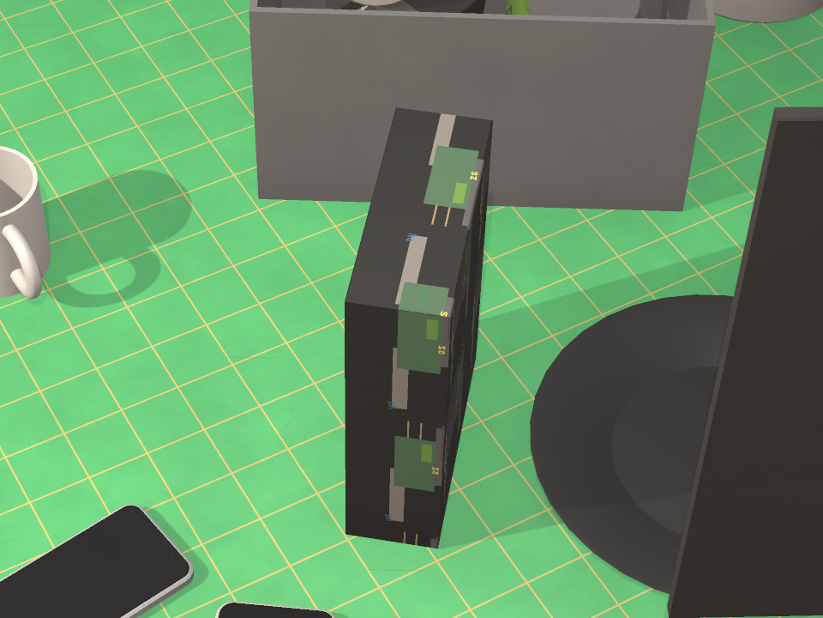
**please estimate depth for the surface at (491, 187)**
137cm

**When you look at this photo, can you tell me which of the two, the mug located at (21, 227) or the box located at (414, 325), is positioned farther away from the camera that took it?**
the mug

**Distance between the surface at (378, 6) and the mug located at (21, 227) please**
28cm

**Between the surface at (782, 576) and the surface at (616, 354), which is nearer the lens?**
the surface at (782, 576)

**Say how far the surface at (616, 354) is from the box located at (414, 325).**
28cm

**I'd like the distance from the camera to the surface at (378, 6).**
133cm

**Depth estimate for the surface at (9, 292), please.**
132cm

